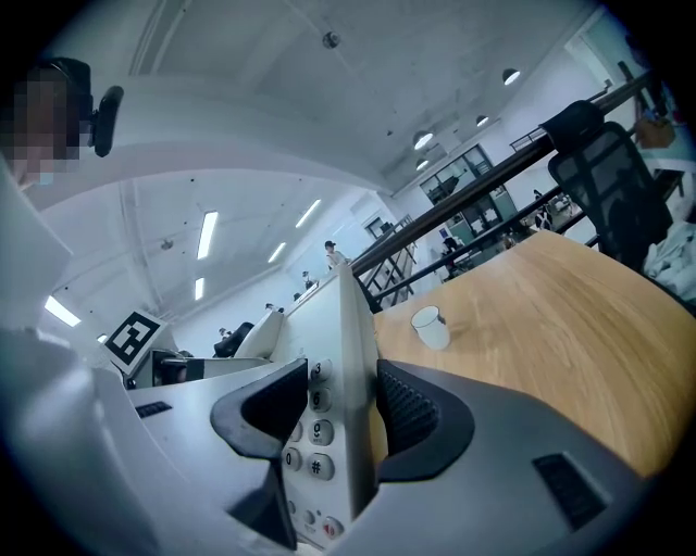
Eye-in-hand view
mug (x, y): (430, 326)
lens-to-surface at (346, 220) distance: 4919 millimeters
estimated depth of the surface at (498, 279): 388 millimeters
